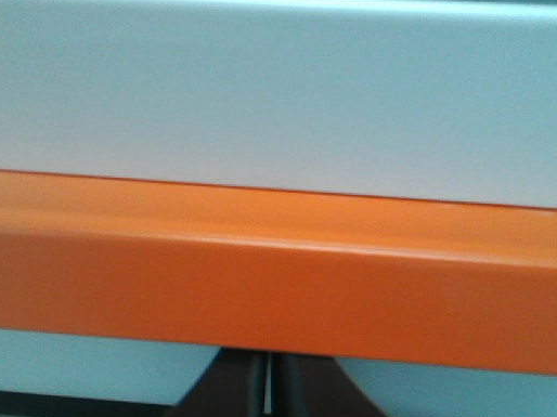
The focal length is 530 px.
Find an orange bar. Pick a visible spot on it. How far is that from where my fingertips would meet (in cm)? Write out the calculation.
Where the fingertips would meet: pixel (274, 347), depth: about 12.0 cm
Orange bar: pixel (271, 284), depth: about 9.0 cm
Forward = object depth - fingertip depth = 9.0 - 12.0 = -3.0 cm
Right of the fingertips: about -0.1 cm
Down from the fingertips: about -1.8 cm
Straight-line distance = sqrt(forward^2 + right^2 + down^2) = sqrt((-3.0)^2 + (-0.1)^2 + (-1.8)^2) = 3.5 cm
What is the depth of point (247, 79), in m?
0.100
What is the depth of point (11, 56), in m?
0.103
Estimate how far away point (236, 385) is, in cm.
8.3
